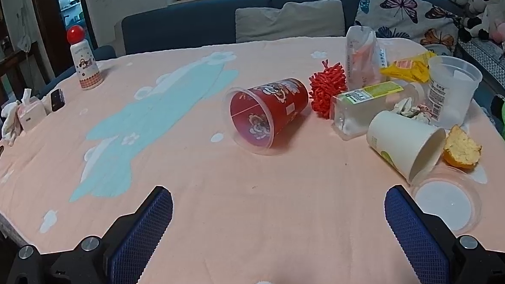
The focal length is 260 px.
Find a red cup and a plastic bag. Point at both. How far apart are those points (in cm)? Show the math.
Red cup: pixel (259, 111), depth ≈ 34.1 cm
Plastic bag: pixel (361, 40), depth ≈ 40.5 cm
Offset in the image plane ≈ 20.0 cm
Depth offset = 40.5 - 34.1 = 6.4 cm
Straight-line distance = sqrt(offset in the image plane^2 + depth offset^2) = sqrt(20.0^2 + 6.4^2) = 21.0 cm
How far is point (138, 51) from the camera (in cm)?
157.5
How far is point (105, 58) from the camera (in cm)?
146.2
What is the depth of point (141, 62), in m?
0.732
